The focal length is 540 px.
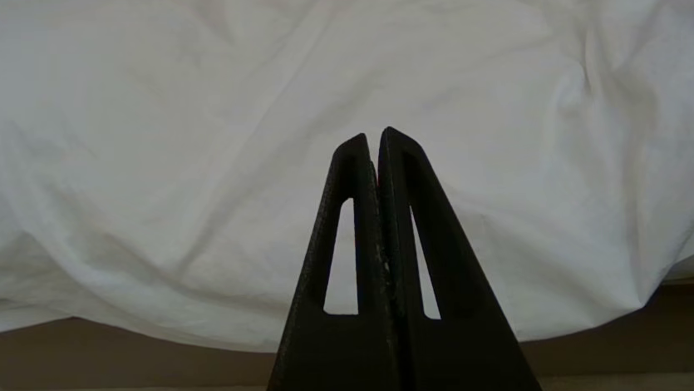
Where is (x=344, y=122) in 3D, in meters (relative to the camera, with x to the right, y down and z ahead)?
(-0.002, -0.054, 0.393)

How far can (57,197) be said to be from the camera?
392mm

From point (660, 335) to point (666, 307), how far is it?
3.16 inches

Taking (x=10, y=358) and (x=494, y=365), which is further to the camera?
(x=10, y=358)

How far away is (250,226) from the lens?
1.225 ft

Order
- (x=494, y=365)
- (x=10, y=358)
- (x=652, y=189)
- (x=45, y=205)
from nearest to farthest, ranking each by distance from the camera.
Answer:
1. (x=494, y=365)
2. (x=652, y=189)
3. (x=45, y=205)
4. (x=10, y=358)

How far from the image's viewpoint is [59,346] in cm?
74.9

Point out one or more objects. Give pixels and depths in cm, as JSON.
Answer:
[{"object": "duvet", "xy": [226, 100], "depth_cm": 41.2}]

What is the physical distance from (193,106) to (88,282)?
0.154 m

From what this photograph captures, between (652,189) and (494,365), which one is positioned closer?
(494,365)

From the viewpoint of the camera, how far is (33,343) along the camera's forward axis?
2.455 ft

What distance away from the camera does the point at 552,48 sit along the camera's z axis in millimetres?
404

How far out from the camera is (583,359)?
80.1 cm

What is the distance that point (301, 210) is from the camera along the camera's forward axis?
1.221ft

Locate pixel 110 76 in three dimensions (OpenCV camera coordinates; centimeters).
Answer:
(-18.9, -9.6, 42.1)

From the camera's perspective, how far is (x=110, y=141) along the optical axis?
39.2 cm

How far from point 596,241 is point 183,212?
10.75 inches

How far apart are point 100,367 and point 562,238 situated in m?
0.704
